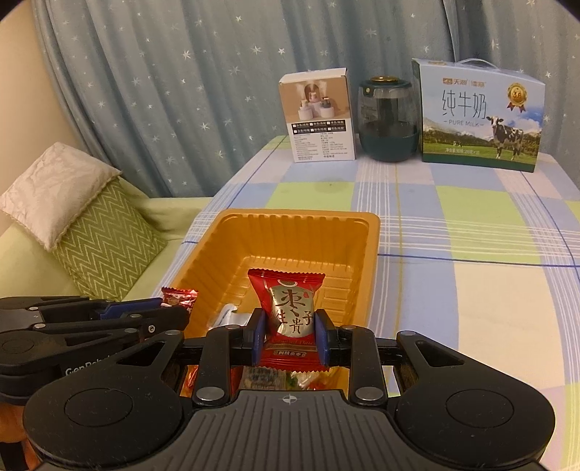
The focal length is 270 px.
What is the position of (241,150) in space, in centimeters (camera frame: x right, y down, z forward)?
(-16.4, -34.2, 87.6)

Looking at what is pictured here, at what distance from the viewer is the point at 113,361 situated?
0.06m

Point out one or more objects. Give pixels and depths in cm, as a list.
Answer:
- orange plastic tray [290, 239]: 34.8 cm
- larger red snack packet [288, 308]: 13.8 cm
- zigzag cushion [105, 243]: 82.9 cm

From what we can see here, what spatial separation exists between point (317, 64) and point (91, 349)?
0.75 metres

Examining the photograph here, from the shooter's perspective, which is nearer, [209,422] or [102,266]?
[209,422]

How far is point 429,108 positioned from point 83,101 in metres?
1.30

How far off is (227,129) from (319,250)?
2.223 ft

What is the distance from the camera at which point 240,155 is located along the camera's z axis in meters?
0.89

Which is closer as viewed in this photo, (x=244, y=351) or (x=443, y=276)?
(x=244, y=351)

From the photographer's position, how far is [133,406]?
4.6cm

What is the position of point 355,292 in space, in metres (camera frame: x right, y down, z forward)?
(0.064, 0.041, 0.257)

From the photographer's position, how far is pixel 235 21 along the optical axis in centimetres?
53.5

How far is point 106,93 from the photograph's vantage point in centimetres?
80.1

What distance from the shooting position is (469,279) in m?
0.28

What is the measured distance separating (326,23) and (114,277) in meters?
1.06

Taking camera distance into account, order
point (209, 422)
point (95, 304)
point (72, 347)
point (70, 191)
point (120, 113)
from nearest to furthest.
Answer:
1. point (209, 422)
2. point (72, 347)
3. point (95, 304)
4. point (70, 191)
5. point (120, 113)

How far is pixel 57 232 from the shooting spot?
0.66m

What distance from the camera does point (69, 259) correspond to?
734mm
